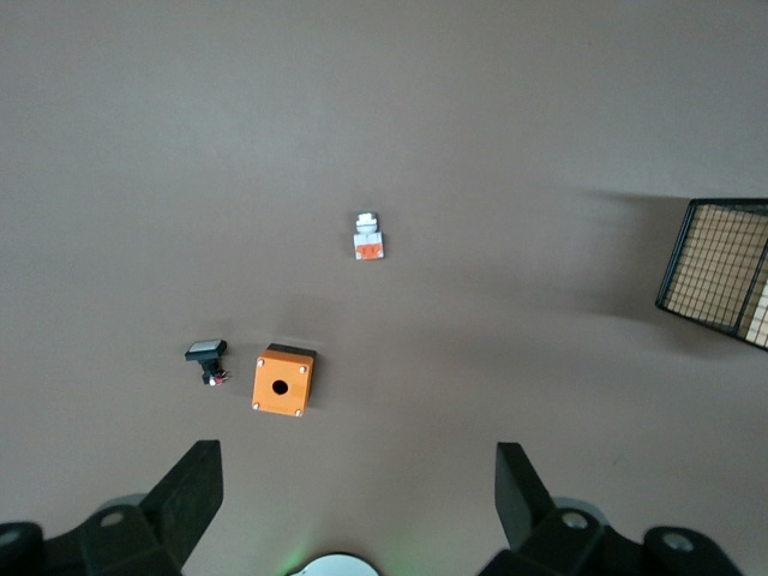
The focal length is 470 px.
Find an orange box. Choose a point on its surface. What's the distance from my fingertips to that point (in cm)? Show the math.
Where the fingertips would meet: at (358, 468), depth ≈ 16.4 cm
Orange box: at (283, 366), depth ≈ 62.8 cm
Forward = object depth − fingertip depth = 62.8 − 16.4 = 46.4 cm
Right of the fingertips ≈ -13.0 cm
Down from the fingertips ≈ 3.7 cm
Straight-line distance = √(forward² + right² + down²) = √(46.4² + (-13.0)² + 3.7²) = 48.3 cm
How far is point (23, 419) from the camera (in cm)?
71.8
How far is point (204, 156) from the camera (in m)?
0.636
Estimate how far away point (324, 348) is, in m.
0.688
